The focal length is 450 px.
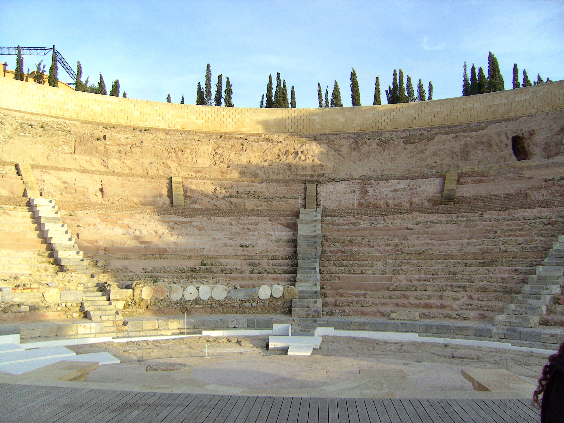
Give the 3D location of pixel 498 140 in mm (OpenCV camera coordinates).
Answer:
(10682, -3495, 21969)

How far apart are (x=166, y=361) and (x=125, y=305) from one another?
13.0 feet

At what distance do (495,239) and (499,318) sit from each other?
12.0 feet

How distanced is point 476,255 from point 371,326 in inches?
163

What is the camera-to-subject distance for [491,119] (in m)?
23.1

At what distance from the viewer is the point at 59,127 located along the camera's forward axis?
22078 mm

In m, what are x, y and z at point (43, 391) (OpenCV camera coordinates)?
(-2.54, 1.92, 4.73)

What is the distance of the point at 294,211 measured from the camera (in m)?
17.0

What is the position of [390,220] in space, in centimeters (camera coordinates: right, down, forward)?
(379, 32, 1552)

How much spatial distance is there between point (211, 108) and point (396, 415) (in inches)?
897

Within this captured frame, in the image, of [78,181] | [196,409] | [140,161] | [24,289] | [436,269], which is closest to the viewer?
[196,409]

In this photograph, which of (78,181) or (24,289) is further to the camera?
(78,181)

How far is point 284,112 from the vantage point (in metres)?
25.2

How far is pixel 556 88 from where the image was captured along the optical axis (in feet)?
71.6

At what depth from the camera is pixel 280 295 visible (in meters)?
11.4

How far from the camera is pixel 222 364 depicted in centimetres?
711

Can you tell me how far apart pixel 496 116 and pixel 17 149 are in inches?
912

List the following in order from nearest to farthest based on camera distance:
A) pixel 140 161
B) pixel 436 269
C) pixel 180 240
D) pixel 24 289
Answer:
pixel 24 289
pixel 436 269
pixel 180 240
pixel 140 161

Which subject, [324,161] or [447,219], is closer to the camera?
[447,219]

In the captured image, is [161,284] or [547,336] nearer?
[547,336]

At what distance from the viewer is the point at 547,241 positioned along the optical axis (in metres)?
12.0

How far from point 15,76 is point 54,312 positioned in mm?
29323

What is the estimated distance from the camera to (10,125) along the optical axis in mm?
21156
